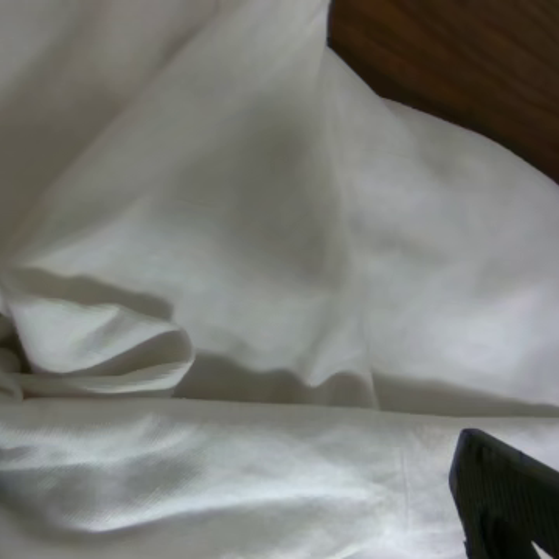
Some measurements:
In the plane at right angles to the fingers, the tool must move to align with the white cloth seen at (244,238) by 0.3 inches right and 1.2 inches up.
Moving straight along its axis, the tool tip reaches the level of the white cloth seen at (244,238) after 1.5 inches.
